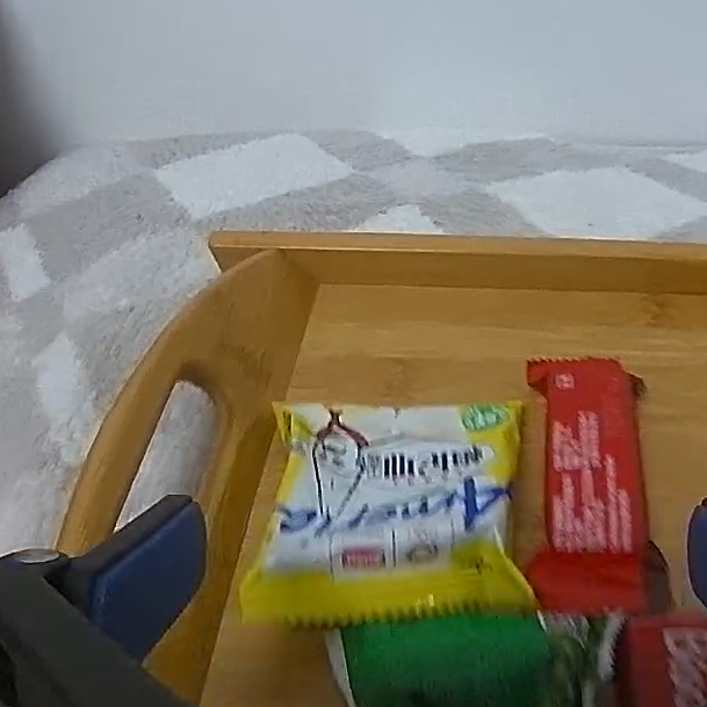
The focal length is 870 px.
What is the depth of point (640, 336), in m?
0.301
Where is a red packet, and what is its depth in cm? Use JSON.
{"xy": [590, 569], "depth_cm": 20.5}
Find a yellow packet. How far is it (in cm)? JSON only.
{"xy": [390, 517], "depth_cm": 20.9}
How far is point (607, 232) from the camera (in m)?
0.386
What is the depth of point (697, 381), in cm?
28.1
